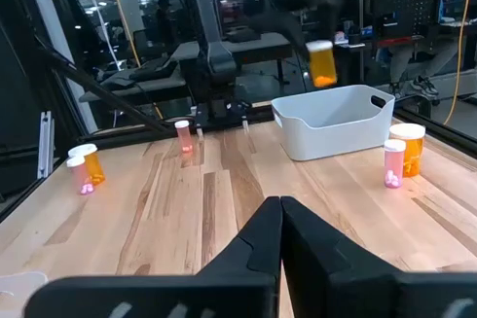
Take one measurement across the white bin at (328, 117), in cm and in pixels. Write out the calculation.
Actual size ≈ 20.0 cm
Edges: (281, 131), (392, 111)
Size in pixels = √((392 − 281)² + (131 − 111)²) = 113 px
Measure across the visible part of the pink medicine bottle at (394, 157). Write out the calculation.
Actual size ≈ 6.6 cm
Edges: (394, 139), (394, 188)
Size in pixels = 188 − 139 = 49 px
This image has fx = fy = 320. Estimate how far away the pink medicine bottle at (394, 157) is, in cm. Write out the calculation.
Distance from the camera = focal length × actual size ÷ size in pixels = 320 × 6.6 ÷ 49 = 43.1 cm
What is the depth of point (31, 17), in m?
0.622
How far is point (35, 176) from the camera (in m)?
0.644
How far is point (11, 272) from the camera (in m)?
0.367
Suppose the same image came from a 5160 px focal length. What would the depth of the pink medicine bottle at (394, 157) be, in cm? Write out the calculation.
Distance from the camera = focal length × actual size ÷ size in pixels = 5160 × 6.6 ÷ 49 = 695.0 cm
